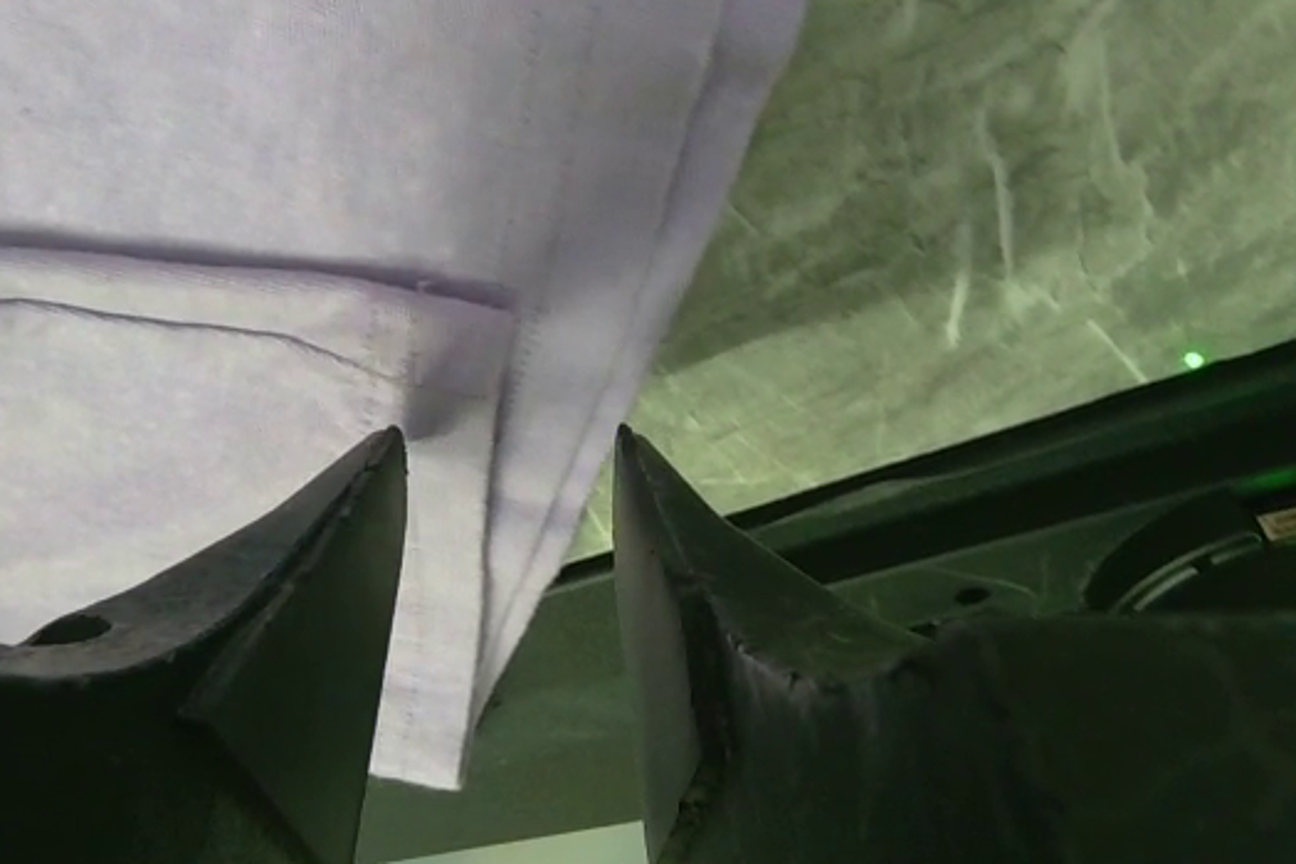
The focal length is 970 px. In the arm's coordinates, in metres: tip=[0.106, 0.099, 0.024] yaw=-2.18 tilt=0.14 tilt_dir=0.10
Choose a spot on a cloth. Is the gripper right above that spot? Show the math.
Cloth: at (166, 72)
Going straight down, the gripper lands at: (519, 373)
Error right in the picture ≈ -0.045 m
Error up in the picture ≈ 0.054 m
Picture right, in the arm's axes = (cos(yaw), sin(yaw)) = (cos(-2.18), sin(-2.18)) = (-0.572, -0.820)
Picture up, in the arm's axes = (-sin(yaw), cos(yaw)) = (0.820, -0.572)
Move = error right * picture right + error up * picture up = -0.045 * (-0.572, -0.820) + 0.054 * (0.820, -0.572) = (0.070, 0.006) m
Target = tip + move = (0.106, 0.099) + (0.070, 0.006) = (0.176, 0.105) m
Distance to move = sqrt(0.070^2 + 0.006^2) = 0.070 m
Lined up (within 0.02 m)? 0.070 >= 0.02, so no
